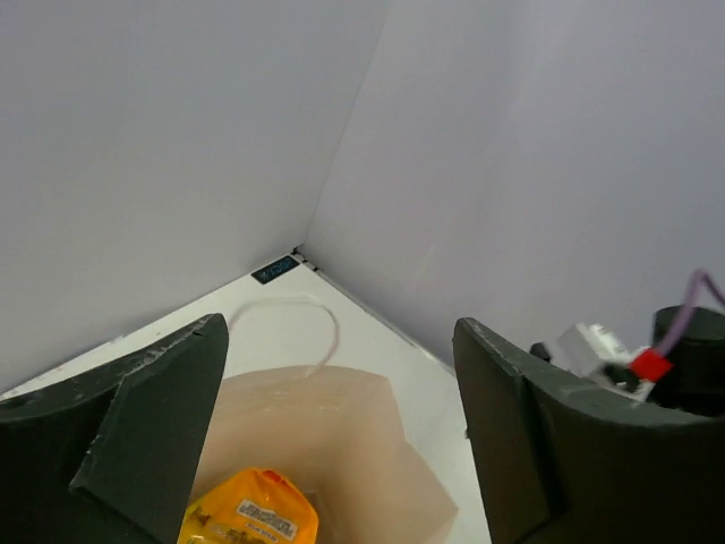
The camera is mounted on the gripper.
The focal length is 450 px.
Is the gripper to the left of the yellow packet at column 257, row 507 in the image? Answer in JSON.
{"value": false}
